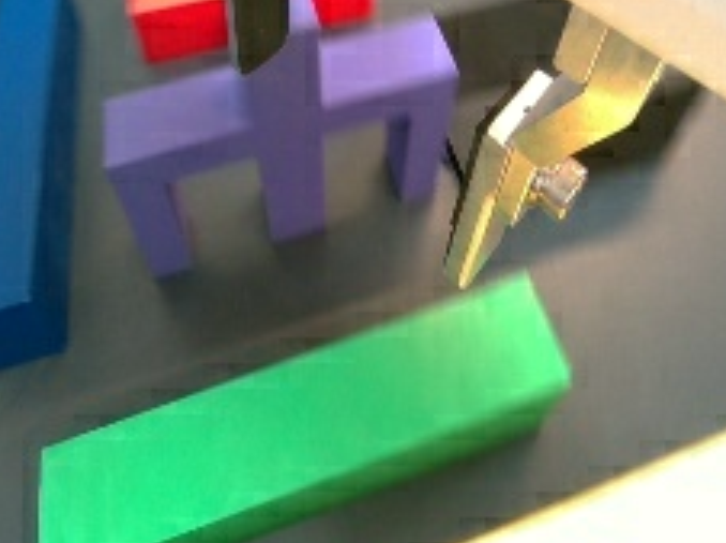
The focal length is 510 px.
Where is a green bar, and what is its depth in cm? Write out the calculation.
Location: (123, 506)
Opposite edges: (40, 534), (556, 346)
Size in the image = √((556 - 40)² + (534 - 346)²) = 549 px
Physical size ≈ 19.7 cm
Distance = focal length × physical size / size in the image = 510 × 19.7 / 549 = 18.3 cm
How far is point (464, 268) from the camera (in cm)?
13.8
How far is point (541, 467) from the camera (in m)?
0.21
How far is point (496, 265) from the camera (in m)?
0.26
